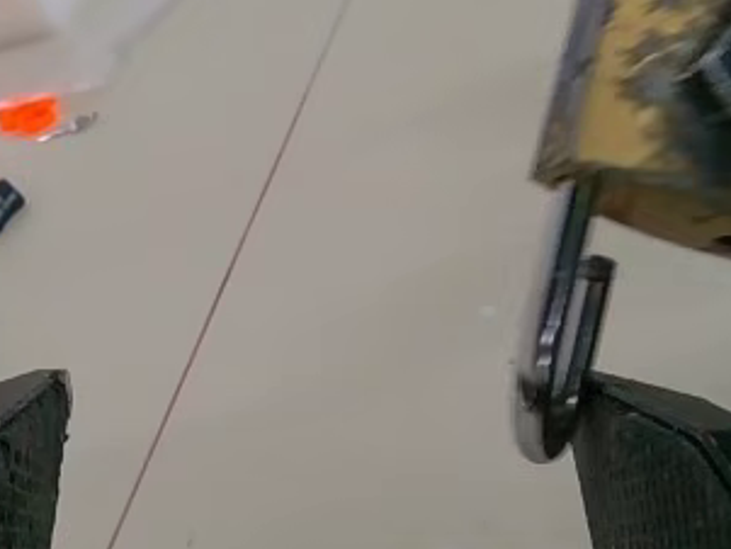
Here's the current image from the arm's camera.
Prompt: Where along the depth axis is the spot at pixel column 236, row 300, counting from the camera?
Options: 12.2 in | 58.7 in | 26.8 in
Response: 12.2 in

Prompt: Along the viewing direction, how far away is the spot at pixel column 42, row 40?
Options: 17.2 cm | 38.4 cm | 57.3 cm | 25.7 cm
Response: 57.3 cm

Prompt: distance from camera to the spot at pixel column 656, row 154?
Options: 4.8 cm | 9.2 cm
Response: 9.2 cm

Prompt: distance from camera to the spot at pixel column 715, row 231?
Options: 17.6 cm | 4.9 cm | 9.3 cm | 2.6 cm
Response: 9.3 cm

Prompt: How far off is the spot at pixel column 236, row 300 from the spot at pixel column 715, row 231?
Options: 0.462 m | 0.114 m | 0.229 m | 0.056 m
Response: 0.229 m

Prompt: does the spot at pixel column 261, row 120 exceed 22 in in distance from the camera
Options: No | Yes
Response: No

